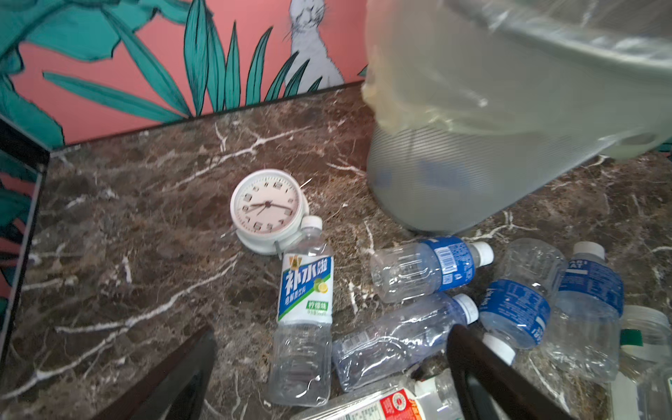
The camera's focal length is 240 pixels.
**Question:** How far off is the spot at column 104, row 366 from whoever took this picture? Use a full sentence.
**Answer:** The distance between the lens and the spot at column 104, row 366 is 28.4cm.

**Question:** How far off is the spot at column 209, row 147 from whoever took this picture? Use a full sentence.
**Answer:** The distance between the lens and the spot at column 209, row 147 is 43.6cm.

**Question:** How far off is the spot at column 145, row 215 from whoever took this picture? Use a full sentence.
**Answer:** The distance between the lens and the spot at column 145, row 215 is 37.2cm.

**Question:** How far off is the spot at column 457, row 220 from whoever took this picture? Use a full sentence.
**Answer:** The distance between the lens and the spot at column 457, row 220 is 32.7cm.

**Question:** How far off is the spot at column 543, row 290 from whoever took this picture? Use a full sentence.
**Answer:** The distance between the lens and the spot at column 543, row 290 is 28.1cm.

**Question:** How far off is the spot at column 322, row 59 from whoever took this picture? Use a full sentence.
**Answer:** The distance between the lens and the spot at column 322, row 59 is 49.7cm.

